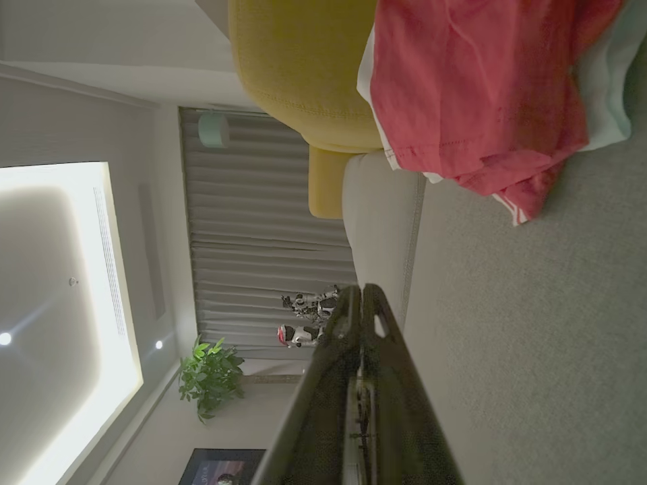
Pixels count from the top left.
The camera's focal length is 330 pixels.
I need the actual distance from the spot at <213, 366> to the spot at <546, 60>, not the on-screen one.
roughly 3.913 m
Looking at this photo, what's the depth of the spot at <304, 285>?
Around 4.178 m.
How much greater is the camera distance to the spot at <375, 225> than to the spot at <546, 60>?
0.773 m.
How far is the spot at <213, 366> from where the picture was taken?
It's about 3.563 m away.
